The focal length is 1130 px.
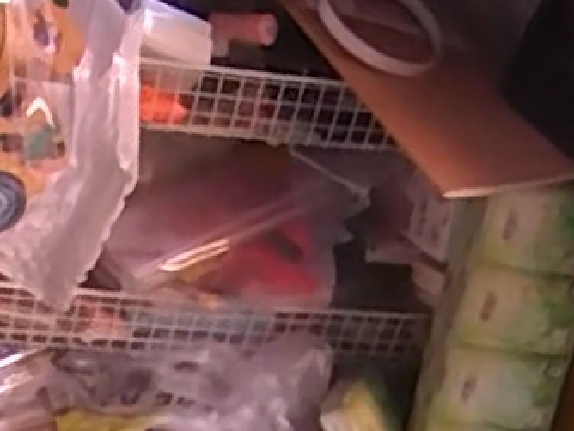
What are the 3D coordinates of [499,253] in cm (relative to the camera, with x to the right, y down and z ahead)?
(12.6, 2.2, 68.5)

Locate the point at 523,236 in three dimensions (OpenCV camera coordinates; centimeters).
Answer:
(13.8, 1.2, 67.9)

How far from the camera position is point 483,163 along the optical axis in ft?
2.102

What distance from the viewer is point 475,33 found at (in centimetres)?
72.0

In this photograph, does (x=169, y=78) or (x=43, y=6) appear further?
(x=169, y=78)

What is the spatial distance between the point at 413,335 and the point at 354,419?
98 millimetres

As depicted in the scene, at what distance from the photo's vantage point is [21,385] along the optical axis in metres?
0.734

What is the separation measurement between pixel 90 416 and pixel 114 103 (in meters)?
0.222

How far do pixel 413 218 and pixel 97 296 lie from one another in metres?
0.215

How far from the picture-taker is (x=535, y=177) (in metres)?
0.646

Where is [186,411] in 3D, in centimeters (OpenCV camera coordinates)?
(-6.3, 12.3, 71.0)

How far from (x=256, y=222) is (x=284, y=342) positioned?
3.16 inches

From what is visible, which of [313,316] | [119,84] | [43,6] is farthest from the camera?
[313,316]

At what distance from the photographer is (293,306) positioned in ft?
2.372

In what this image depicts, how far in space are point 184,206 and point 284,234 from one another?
0.235ft

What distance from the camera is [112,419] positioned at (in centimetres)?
70.2

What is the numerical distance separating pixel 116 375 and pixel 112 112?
22.0 centimetres

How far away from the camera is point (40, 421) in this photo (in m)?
0.749

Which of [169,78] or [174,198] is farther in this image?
[174,198]

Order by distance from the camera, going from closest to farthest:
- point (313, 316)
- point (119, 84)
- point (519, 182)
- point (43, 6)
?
point (43, 6)
point (119, 84)
point (519, 182)
point (313, 316)

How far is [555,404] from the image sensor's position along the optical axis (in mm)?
707

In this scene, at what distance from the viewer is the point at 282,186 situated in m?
0.750
